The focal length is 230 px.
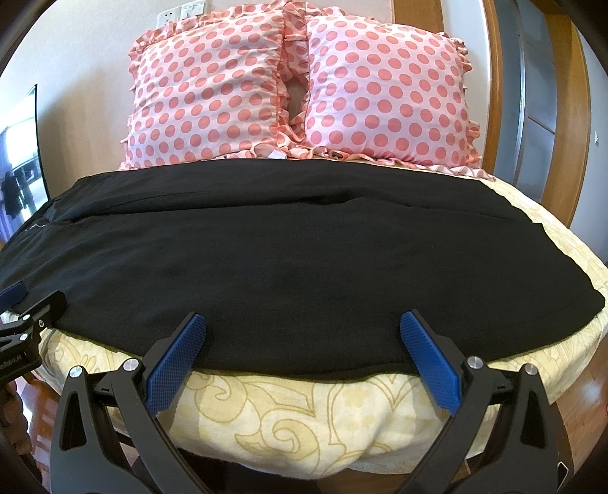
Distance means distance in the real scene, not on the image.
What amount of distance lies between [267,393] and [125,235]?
208mm

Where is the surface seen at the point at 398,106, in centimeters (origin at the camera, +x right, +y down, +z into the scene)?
(18.2, -27.1, 36.6)

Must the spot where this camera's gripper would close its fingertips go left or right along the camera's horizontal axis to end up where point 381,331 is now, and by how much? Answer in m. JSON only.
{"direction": "right", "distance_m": 0.037}

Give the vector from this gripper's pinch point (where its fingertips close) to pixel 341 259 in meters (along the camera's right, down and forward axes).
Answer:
(0.024, -0.029, 0.024)

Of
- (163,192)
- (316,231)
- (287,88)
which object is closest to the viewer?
(316,231)

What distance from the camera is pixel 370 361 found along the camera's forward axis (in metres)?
0.091

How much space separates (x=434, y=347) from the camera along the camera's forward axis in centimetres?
7.4

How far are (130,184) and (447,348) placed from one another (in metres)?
0.467

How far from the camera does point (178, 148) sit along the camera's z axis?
1.427 ft

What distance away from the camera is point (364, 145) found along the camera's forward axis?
418mm

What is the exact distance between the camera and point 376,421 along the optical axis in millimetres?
70

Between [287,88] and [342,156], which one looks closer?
[342,156]

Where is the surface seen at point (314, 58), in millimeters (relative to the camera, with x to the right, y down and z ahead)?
(25, -418, 394)

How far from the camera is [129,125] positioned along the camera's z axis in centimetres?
47.5

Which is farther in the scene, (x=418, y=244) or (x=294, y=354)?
(x=418, y=244)

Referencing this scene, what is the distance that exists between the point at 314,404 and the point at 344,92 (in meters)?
0.479

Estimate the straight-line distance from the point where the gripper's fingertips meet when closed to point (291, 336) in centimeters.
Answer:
2.6

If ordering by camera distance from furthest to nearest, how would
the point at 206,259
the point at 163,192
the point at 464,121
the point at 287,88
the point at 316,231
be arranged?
the point at 287,88, the point at 464,121, the point at 163,192, the point at 316,231, the point at 206,259

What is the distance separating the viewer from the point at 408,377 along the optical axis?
0.279ft

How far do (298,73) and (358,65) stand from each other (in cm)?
16.1

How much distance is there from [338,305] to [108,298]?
0.154 metres

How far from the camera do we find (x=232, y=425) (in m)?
0.069

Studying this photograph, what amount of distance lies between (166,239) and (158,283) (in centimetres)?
5.8

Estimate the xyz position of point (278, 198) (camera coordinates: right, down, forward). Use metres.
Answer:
(-0.025, -0.049, 0.230)

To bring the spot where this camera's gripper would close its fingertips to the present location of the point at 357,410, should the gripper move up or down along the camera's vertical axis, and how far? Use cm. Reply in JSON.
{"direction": "down", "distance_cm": 2.9}

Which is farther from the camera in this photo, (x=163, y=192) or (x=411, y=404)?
(x=163, y=192)

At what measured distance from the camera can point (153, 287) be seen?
0.131 meters
